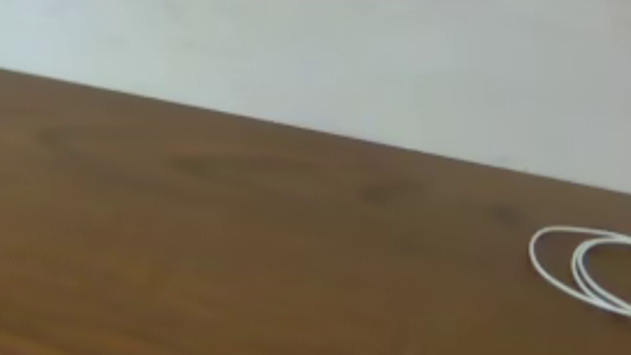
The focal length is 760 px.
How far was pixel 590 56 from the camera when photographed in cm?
58.5

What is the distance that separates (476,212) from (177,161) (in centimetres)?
21.7

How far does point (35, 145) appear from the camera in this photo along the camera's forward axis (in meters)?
0.52

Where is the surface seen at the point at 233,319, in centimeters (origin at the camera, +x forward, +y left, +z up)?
(39.2, 4.4, -7.5)

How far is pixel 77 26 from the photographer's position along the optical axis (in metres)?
0.61

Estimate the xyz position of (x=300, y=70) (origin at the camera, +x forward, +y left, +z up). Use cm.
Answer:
(61.0, 1.4, 8.4)

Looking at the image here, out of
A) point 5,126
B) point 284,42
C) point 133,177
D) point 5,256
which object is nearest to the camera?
point 5,256

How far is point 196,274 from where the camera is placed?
42.1 cm

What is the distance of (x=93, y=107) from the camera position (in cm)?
59.7

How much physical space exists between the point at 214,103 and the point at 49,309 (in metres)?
0.29

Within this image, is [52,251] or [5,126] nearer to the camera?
[52,251]

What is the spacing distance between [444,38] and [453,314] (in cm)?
24.0

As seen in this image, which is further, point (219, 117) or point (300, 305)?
point (219, 117)

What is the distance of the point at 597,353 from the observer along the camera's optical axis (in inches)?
16.78

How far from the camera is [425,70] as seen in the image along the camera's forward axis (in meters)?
0.60

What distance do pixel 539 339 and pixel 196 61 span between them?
1.130 feet

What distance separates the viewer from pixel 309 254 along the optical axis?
462mm

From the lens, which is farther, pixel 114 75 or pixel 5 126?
pixel 114 75

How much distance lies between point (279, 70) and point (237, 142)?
71 mm

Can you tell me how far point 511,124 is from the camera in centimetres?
61.3

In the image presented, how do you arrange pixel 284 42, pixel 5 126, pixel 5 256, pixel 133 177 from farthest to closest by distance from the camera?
pixel 284 42 > pixel 5 126 > pixel 133 177 > pixel 5 256

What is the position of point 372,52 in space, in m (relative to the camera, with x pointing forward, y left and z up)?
(0.599, -0.042, 0.096)

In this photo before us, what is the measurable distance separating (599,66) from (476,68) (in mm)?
87
